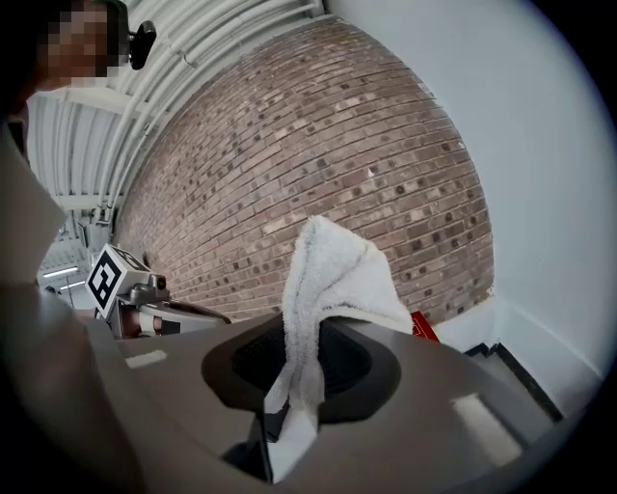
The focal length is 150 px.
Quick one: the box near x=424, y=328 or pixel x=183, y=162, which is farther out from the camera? Pixel x=183, y=162.
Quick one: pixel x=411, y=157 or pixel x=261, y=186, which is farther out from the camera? Pixel x=261, y=186.
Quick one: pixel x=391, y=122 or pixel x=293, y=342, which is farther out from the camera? Pixel x=391, y=122.
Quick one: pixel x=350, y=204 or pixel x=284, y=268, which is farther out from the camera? Pixel x=284, y=268.
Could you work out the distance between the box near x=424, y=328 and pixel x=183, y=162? That's roughly 166.4 centimetres.
